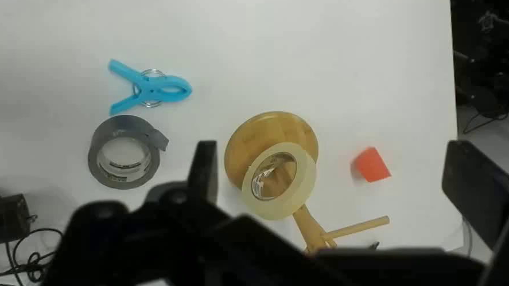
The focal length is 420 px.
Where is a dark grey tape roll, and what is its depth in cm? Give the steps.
Pixel: (120, 176)
Opposite edges: (110, 187), (139, 117)
Span in the image = sqrt((139 - 110)^2 + (187 - 117)^2) = 76 px
Physical span ≈ 11.4 cm
Distance from the camera = focal length * physical span / span in the image = 420 * 11.4 / 76 = 63.0 cm
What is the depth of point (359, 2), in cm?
65.5
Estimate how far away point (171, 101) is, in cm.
63.3
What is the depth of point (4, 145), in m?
0.628
